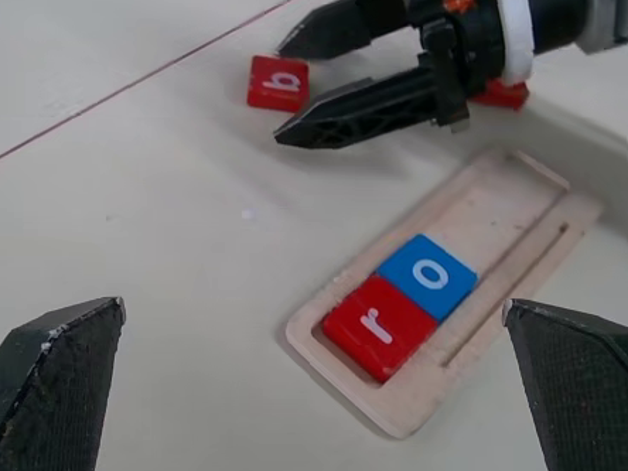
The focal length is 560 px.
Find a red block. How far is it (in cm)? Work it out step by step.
Location: (279, 81)
Opposite edges: (251, 80), (308, 88)
Span in pixels = sqrt((308 - 251)**2 + (88 - 80)**2) = 58 px
Physical span ~ 3.0 cm
Depth = focal length * physical span / span in pixels = 560 * 3.0 / 58 = 29.0 cm
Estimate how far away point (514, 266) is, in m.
0.238
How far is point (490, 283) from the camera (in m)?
0.231
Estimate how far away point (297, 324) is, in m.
0.210
